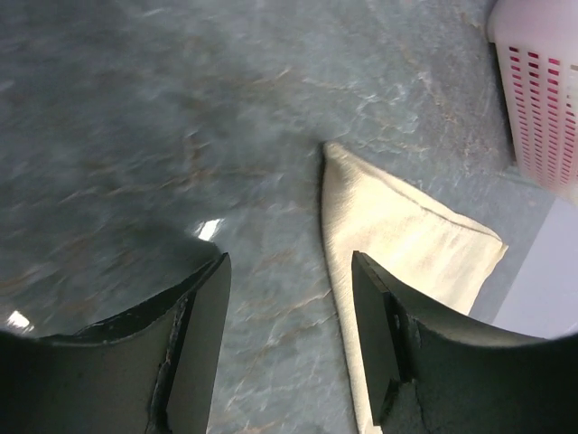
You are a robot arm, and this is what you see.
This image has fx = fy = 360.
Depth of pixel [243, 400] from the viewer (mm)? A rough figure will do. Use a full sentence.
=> From the viewpoint of this photo, pixel [243, 400] is 200 mm away.
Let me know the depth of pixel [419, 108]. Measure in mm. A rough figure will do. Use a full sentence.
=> The camera is separated from pixel [419, 108] by 221 mm.
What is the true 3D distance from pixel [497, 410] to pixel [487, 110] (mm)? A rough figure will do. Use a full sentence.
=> The distance from pixel [497, 410] to pixel [487, 110] is 314 mm.
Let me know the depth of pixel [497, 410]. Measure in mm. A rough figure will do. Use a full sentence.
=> The estimated depth of pixel [497, 410] from the camera is 50 mm.
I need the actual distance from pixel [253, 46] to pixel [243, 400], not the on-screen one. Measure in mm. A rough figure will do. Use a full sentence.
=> The distance from pixel [253, 46] to pixel [243, 400] is 182 mm.
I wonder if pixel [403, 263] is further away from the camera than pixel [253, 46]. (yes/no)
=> yes
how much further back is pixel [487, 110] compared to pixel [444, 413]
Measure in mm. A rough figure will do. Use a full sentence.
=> From the viewpoint, pixel [487, 110] is farther than pixel [444, 413] by approximately 240 mm.
